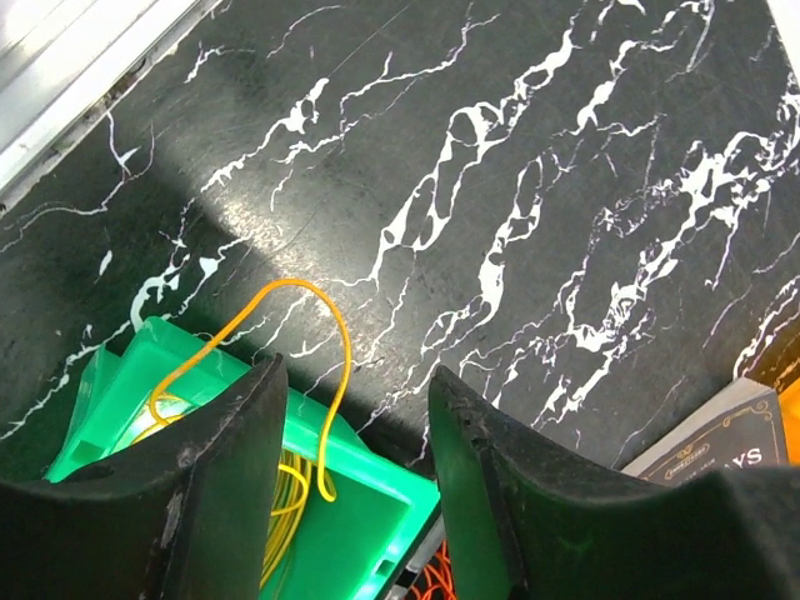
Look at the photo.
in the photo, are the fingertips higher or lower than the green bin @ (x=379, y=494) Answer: In the photo, the fingertips appear higher than the green bin @ (x=379, y=494).
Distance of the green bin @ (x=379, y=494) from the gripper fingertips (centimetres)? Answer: Measured at the fingertips, my distance to the green bin @ (x=379, y=494) is 7.6 centimetres.
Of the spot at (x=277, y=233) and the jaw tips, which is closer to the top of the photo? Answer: The spot at (x=277, y=233) is nearer the top of the photo than the jaw tips.
